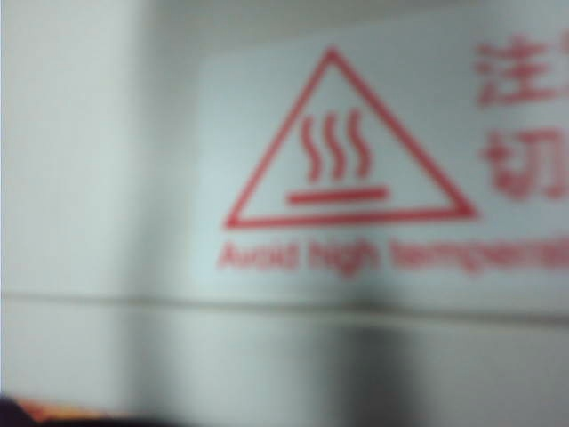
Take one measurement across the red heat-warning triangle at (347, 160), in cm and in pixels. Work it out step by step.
Real size ≈ 1.9 cm
Edge pixels: (344, 58), (350, 224)
Size in pixels = √((350 - 344)² + (224 - 58)²) = 166 px
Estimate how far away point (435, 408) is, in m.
0.039
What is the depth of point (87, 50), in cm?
6.6
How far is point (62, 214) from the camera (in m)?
0.064
